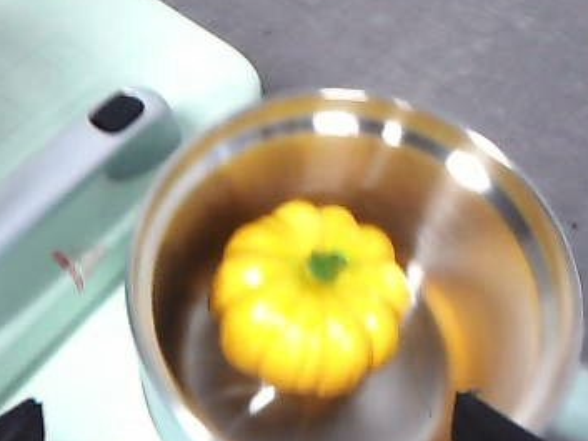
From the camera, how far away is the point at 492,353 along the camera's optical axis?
288 millimetres

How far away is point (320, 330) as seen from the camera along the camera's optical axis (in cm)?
28.7

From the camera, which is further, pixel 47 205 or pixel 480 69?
pixel 480 69

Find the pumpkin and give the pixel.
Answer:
(310,295)

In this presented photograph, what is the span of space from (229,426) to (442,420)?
0.281 feet

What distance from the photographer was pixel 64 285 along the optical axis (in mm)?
303

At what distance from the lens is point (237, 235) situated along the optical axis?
0.311 m

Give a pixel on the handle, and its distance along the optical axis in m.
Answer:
(15, 235), 0.269 m

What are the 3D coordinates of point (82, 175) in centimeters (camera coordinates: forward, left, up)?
(28.3, 8.1, 1.7)

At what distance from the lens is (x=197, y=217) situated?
0.966 ft

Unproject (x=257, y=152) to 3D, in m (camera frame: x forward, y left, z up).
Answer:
(0.300, 0.015, 0.027)

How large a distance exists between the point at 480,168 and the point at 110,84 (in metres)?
0.174

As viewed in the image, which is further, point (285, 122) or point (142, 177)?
point (142, 177)

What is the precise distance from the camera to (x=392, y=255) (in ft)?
1.017

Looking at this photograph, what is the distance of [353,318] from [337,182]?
0.198ft

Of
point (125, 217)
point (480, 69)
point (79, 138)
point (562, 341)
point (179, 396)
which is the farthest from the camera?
point (480, 69)

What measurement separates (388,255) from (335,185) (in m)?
0.037

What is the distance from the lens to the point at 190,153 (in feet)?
0.903

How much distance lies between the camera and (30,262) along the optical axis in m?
0.297
